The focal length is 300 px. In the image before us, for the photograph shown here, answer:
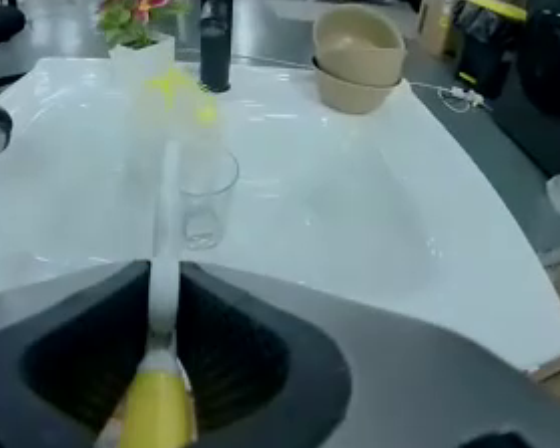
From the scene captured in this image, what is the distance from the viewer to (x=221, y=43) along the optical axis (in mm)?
315

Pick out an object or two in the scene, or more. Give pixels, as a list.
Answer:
- cup [205,195]

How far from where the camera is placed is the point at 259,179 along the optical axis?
0.288m

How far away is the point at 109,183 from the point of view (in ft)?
0.784

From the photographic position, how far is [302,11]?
2.647 m

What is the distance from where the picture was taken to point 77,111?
286mm

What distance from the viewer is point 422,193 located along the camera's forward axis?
12.16 inches

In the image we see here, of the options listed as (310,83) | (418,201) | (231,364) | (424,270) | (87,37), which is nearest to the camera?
(231,364)

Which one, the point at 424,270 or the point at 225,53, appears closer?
the point at 424,270

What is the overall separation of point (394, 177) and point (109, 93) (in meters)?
0.352

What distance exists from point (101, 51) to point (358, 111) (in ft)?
6.138

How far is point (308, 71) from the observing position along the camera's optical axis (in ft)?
1.408

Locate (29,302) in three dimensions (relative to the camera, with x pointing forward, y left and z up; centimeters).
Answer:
(6.4, 6.1, -2.6)

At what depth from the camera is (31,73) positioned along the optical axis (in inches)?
12.30

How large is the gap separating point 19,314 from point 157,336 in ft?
0.178

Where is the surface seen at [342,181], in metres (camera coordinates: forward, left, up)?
(0.302, -0.060, 0.038)

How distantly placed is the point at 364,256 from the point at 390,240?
31mm

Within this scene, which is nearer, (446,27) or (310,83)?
(310,83)
